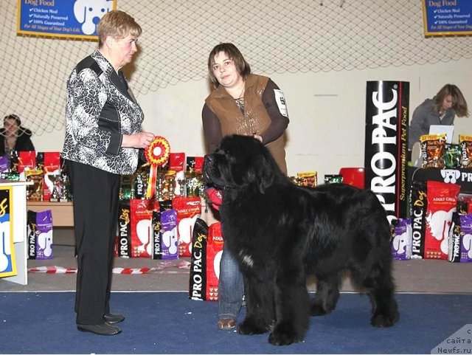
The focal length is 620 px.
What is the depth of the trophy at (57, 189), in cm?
661.3
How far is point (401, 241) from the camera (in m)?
6.023
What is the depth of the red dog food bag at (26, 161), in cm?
666.0
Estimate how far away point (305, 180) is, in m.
6.152
